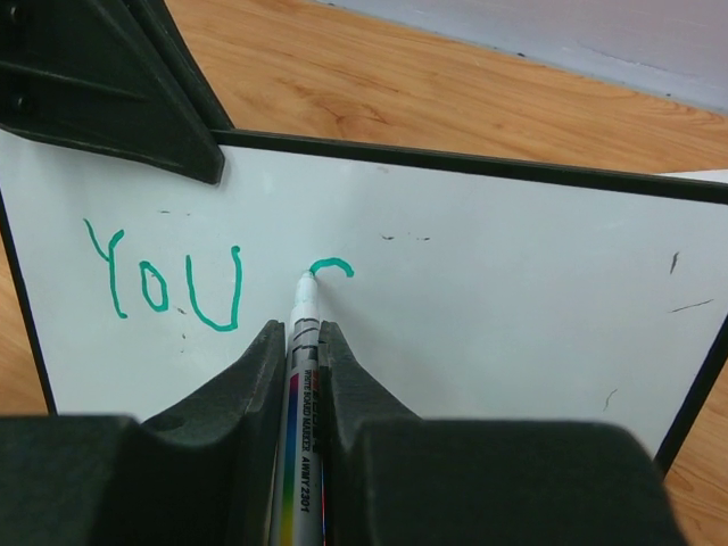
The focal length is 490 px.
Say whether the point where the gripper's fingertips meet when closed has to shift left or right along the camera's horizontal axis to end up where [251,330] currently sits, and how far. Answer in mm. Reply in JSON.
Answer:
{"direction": "left", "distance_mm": 30}

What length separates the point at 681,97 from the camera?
47.3 cm

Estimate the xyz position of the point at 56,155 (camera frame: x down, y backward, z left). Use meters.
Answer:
(-0.048, -0.188, 0.125)

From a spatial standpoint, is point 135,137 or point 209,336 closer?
point 135,137

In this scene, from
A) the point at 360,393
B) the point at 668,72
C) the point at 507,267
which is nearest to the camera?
the point at 360,393

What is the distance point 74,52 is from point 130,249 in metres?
0.080

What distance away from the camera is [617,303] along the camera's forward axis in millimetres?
176

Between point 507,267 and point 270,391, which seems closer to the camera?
point 270,391

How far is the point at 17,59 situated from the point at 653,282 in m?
0.223

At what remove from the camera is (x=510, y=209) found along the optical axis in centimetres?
17.0

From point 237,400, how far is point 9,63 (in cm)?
14.4

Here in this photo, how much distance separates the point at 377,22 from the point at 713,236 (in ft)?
1.527

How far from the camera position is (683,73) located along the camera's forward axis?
1.509ft

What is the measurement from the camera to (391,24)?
53.0 centimetres

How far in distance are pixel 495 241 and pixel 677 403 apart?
9.2 centimetres

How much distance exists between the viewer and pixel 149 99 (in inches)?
6.35

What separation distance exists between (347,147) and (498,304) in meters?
0.079

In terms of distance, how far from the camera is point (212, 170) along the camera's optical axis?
0.174m

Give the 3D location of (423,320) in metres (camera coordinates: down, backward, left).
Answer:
(0.018, -0.191, -0.023)

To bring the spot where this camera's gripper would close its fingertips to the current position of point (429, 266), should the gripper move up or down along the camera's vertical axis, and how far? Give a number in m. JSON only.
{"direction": "up", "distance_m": 0.021}

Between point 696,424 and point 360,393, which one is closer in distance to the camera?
point 360,393

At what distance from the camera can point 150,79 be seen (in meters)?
0.157

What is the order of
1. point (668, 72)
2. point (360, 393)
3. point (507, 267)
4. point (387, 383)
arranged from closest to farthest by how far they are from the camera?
point (360, 393), point (507, 267), point (387, 383), point (668, 72)

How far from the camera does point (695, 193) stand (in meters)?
0.158

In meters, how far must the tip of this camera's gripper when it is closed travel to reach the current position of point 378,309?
0.050

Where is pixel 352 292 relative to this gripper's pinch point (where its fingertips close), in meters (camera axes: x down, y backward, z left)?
(-0.011, -0.042, -0.013)

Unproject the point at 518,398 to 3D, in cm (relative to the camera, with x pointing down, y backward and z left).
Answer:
(5.0, -20.0, -6.1)
